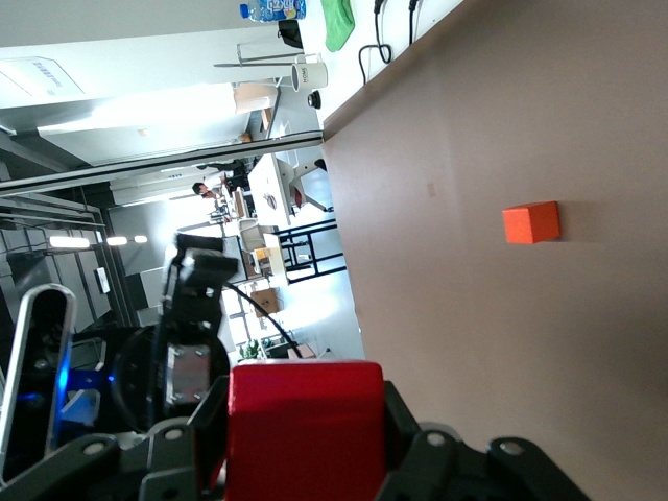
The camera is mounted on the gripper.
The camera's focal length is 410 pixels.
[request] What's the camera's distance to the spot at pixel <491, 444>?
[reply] 108 mm
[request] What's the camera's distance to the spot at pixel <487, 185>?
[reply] 671 mm
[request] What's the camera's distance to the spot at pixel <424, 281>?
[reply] 966 mm
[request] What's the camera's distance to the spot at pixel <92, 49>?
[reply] 2361 mm
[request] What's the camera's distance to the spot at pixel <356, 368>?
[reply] 132 mm
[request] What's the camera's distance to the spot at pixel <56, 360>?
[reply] 232 mm
